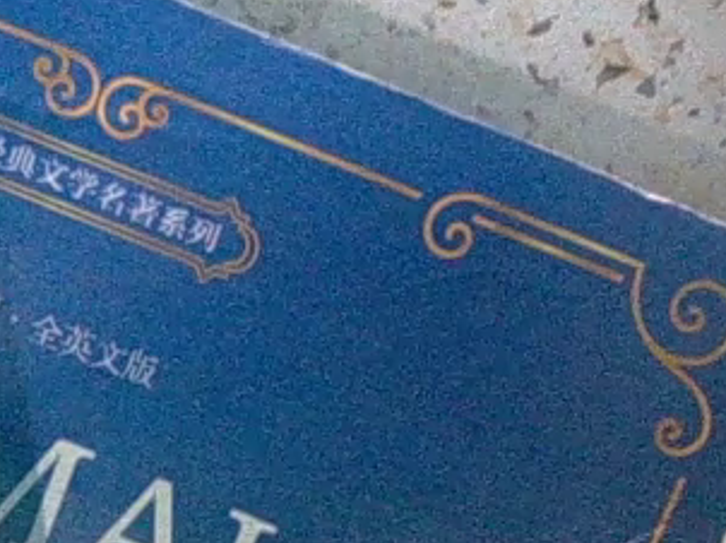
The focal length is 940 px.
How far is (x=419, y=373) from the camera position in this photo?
0.09 m

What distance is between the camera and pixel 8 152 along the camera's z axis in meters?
0.09

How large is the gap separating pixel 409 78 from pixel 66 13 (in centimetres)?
3.5

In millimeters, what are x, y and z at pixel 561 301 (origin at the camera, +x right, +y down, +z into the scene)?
(19, 3, 91)

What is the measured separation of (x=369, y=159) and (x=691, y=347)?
36 mm

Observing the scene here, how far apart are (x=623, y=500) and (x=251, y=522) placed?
3.7 cm

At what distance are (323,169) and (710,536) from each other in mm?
53

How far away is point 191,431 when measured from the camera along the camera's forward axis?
3.66 inches

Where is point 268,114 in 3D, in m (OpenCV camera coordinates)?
(-0.009, -0.015, 0.090)

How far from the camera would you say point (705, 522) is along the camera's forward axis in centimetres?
9.3

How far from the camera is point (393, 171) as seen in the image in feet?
0.30

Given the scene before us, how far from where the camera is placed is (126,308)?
0.301 ft

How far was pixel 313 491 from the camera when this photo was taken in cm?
9.3

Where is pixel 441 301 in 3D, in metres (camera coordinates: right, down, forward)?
(0.008, 0.003, 0.091)

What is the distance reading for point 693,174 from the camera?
10.2 centimetres

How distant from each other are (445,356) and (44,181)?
0.04 metres

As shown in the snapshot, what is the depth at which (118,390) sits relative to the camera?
0.304 ft
